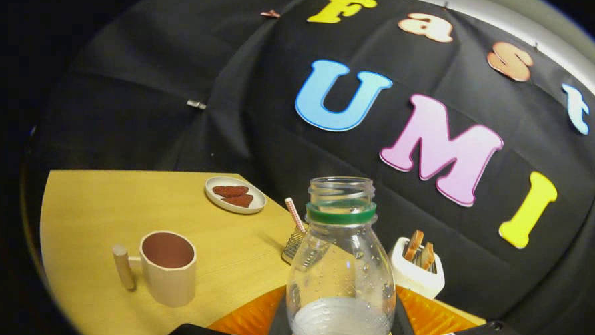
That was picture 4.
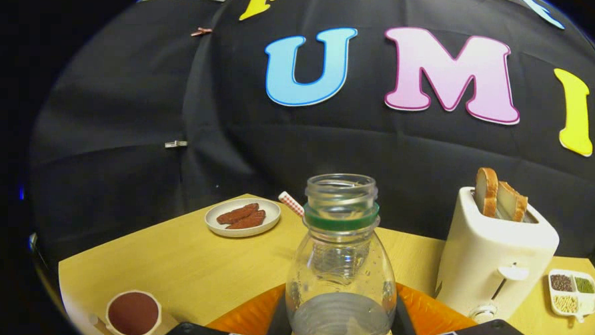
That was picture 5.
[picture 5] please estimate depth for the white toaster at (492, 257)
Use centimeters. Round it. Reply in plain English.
Depth: 12 cm.
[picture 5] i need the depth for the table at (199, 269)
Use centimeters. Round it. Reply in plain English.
Looks like 34 cm.
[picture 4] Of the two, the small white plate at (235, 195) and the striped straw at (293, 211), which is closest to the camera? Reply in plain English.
The striped straw is closer.
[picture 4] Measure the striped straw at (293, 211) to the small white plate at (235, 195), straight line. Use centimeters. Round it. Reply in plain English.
Around 34 cm, point to point.
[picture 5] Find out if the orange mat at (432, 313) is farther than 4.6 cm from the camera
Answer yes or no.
Yes.
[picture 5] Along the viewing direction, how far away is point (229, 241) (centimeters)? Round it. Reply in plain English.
45 cm.
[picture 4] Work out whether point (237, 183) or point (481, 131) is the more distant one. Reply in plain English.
Point (237, 183).
